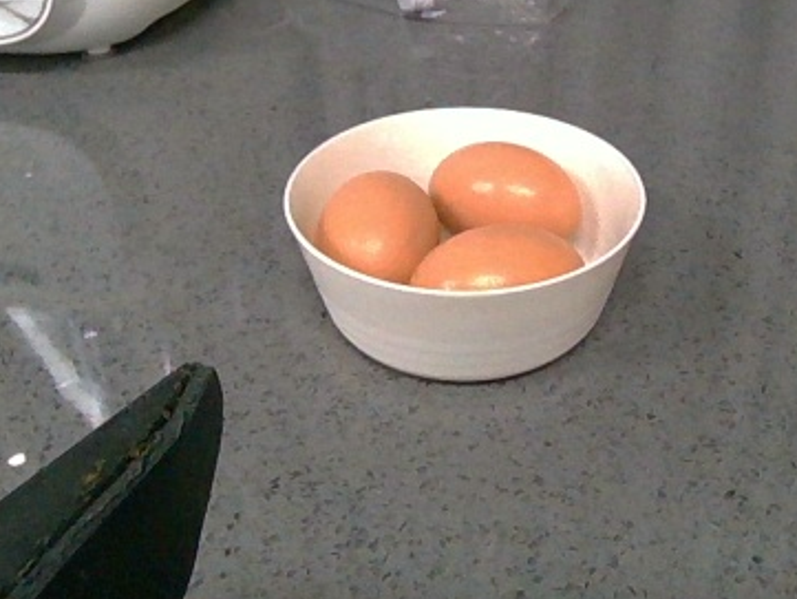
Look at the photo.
**Distance the end effector must still advance to draw even with the white bowl near <438, 334>, in inches? Use a full sentence.**
Looking down the gripper's axis, the fingertips are behind the white bowl near <438, 334> by 5.0 in.

**If you want to line up with the white bowl near <438, 334>, is it a left or a right move? Use a full sentence.**
In the photo, the white bowl near <438, 334> is found to the left of the gripper.

